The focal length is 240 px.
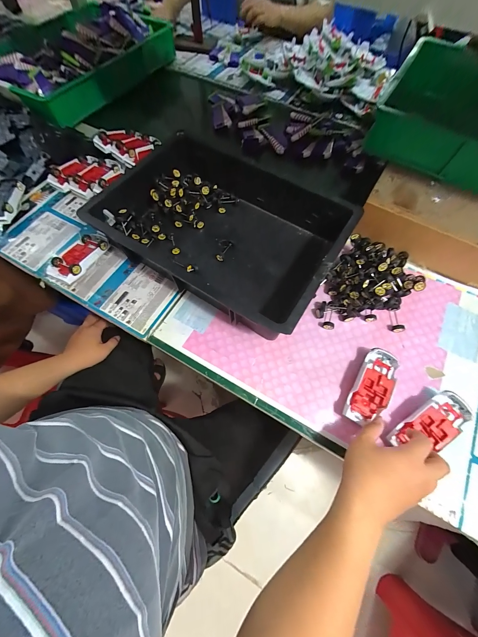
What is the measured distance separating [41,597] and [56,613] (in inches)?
0.51

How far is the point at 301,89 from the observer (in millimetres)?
781

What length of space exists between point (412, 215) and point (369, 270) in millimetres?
125

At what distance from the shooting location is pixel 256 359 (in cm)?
42.9

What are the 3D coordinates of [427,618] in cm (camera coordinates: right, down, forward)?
(55.8, 88.9, 67.6)

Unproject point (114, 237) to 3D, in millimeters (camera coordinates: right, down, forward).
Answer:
(-220, -141, 422)

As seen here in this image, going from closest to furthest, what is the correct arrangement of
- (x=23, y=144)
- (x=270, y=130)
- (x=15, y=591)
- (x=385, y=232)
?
(x=15, y=591) < (x=385, y=232) < (x=23, y=144) < (x=270, y=130)

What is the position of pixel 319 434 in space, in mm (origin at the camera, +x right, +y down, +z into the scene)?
(128, 186, 374)

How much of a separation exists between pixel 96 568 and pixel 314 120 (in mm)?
1011

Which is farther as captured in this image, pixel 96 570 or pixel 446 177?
pixel 446 177

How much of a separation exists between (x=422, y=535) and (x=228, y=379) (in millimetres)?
1072

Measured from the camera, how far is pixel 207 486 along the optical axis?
402 millimetres

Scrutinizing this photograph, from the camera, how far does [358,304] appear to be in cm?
46.1

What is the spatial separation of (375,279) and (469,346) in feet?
0.69

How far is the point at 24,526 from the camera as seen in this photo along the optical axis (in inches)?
6.53

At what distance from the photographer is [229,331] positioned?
17.67 inches

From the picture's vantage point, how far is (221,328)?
0.45 metres

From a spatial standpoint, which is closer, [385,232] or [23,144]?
[385,232]

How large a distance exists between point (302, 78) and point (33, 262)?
3.121 feet

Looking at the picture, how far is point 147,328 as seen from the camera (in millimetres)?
451

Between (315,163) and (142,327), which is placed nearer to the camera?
(142,327)

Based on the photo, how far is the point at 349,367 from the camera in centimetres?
41.9

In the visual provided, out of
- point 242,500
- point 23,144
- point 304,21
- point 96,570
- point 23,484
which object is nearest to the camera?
point 96,570
